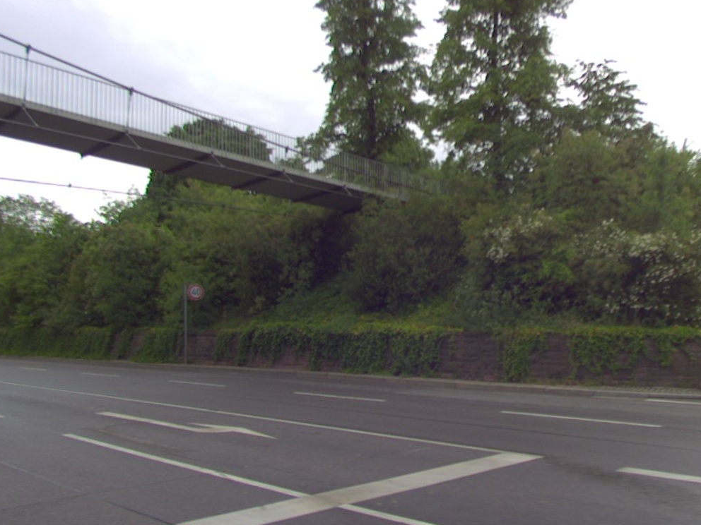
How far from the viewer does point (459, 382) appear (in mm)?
17980

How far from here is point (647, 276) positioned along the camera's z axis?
1641 cm

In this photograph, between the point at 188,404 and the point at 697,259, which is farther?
the point at 697,259

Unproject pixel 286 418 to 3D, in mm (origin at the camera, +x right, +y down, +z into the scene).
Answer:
(-1103, 2653, 12432)

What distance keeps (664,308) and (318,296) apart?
1413 cm

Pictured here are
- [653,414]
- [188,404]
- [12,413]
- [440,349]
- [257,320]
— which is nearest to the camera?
[653,414]

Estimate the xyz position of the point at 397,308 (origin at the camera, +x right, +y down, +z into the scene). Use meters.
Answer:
(1.50, 1.41, 21.97)

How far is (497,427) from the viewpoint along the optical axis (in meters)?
10.5

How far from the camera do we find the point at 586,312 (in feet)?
56.8

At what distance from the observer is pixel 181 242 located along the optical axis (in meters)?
34.6

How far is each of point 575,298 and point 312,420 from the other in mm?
8901

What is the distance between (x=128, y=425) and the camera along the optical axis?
11.8 meters

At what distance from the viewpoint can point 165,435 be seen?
10.6m

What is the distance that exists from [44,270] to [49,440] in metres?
34.0

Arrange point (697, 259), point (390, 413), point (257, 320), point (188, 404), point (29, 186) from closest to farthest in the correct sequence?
point (390, 413)
point (188, 404)
point (697, 259)
point (29, 186)
point (257, 320)

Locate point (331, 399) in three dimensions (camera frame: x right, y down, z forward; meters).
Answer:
(-0.40, 2.99, 15.80)

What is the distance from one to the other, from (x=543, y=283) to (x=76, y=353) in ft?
84.5

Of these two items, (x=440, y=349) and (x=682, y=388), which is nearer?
(x=682, y=388)

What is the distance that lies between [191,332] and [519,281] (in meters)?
15.4

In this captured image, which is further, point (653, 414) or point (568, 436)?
point (653, 414)

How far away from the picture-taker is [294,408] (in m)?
14.0

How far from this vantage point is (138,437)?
10584 mm

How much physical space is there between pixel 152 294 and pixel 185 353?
19.4 feet
